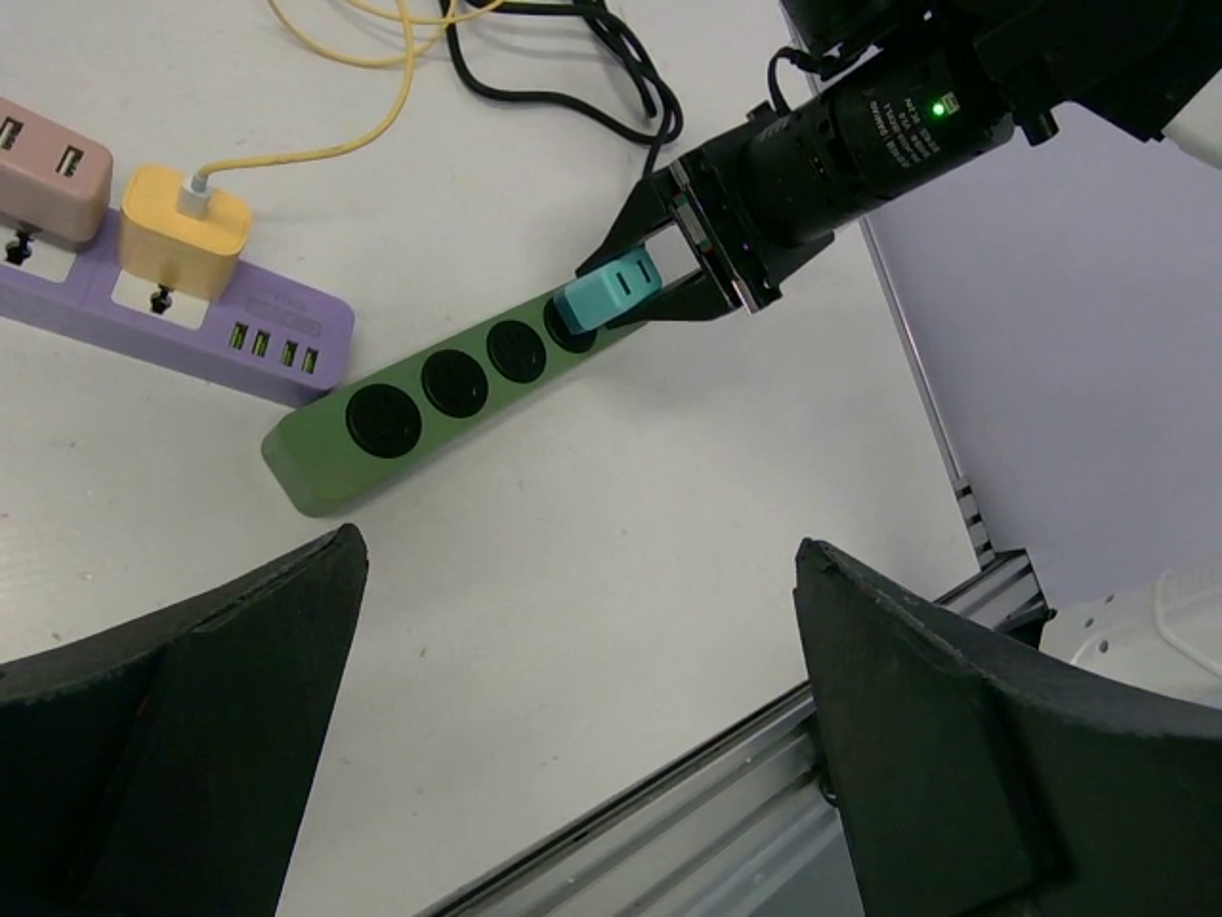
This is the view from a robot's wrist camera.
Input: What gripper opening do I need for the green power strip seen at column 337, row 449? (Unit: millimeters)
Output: Approximately 45 mm.
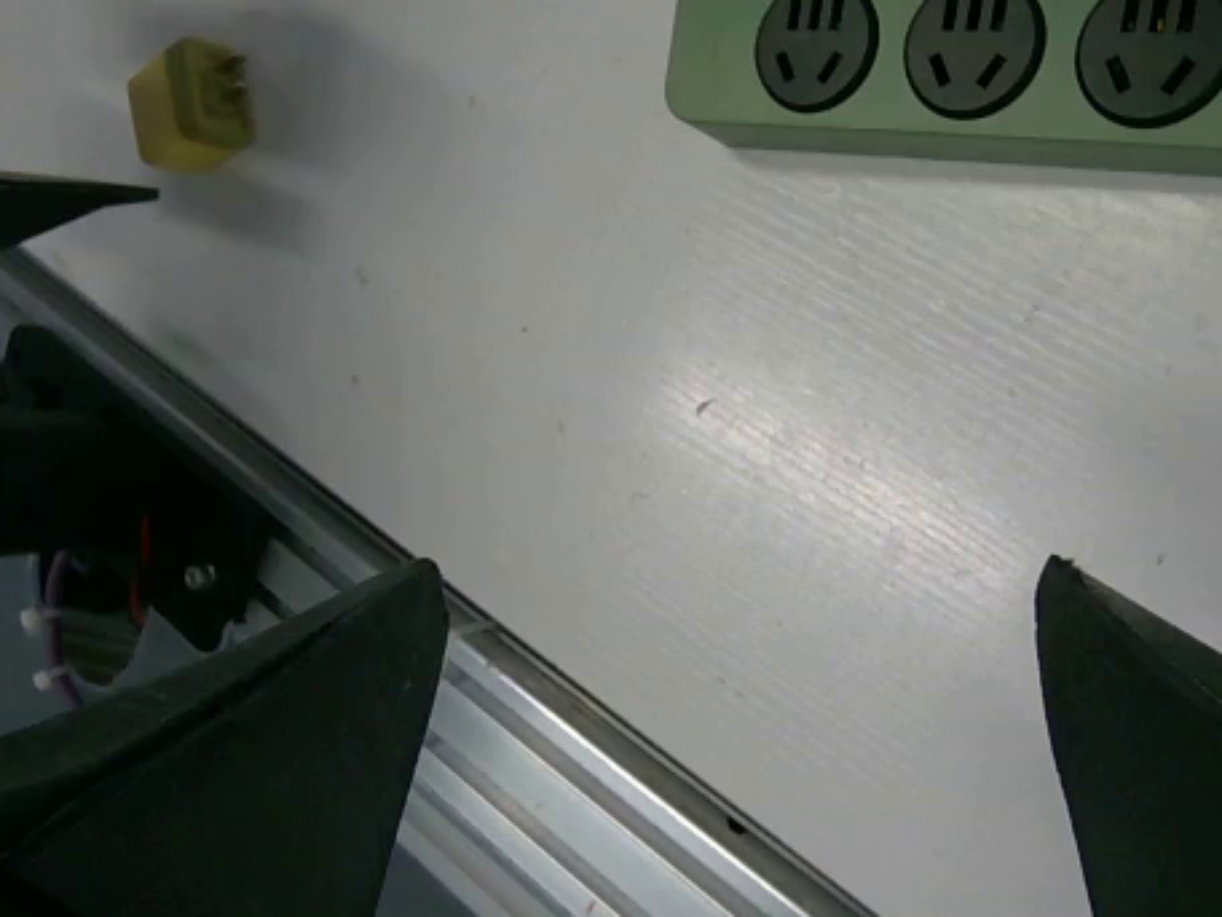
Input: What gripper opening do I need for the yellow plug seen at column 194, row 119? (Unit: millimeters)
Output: Approximately 49 mm.
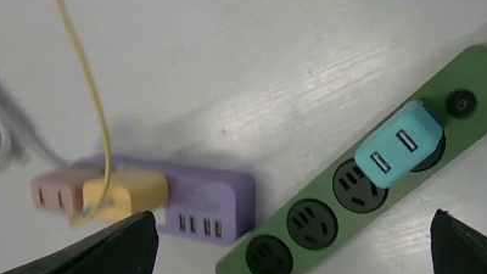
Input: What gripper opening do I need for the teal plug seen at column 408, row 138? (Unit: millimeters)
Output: Approximately 27 mm.
